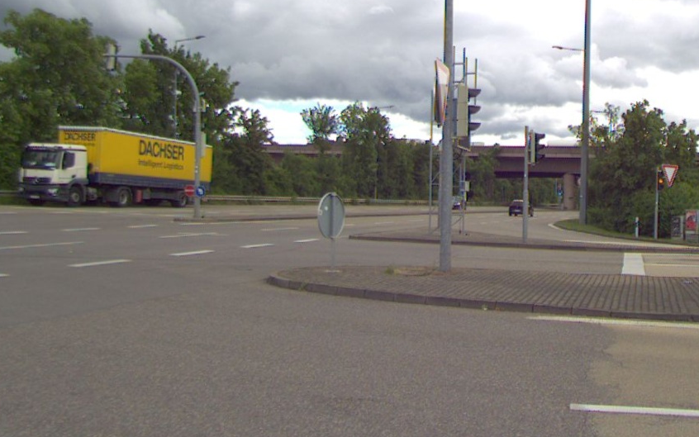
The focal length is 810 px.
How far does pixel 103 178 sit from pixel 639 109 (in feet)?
96.4

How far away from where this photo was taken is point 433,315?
354 inches

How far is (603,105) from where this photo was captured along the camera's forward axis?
50.3 m

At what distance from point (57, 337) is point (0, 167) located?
4043 centimetres

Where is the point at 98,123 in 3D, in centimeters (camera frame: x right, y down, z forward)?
(-1293, -483, 4500)

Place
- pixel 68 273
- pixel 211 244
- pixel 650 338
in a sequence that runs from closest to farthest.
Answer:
pixel 650 338
pixel 68 273
pixel 211 244

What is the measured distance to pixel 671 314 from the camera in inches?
367

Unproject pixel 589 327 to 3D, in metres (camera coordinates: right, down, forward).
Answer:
(2.56, 1.11, 8.40)

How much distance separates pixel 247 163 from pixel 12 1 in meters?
27.1

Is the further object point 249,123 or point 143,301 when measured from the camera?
point 249,123

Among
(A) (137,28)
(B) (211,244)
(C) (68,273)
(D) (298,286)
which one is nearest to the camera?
(D) (298,286)

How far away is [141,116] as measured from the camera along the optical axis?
188ft

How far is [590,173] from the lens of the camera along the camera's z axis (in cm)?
5339

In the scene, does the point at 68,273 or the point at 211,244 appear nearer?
the point at 68,273

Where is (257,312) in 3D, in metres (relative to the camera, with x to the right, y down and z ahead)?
(-0.97, 0.98, 9.11)

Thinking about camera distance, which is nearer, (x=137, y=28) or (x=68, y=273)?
(x=68, y=273)

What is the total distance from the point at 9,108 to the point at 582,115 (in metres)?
33.0

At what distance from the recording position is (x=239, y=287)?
11.1m

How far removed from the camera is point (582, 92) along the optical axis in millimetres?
51457

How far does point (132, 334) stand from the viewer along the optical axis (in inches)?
307

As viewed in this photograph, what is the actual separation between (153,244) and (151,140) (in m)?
33.4

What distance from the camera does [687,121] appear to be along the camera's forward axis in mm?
42351

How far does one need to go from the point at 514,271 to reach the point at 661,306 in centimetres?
348
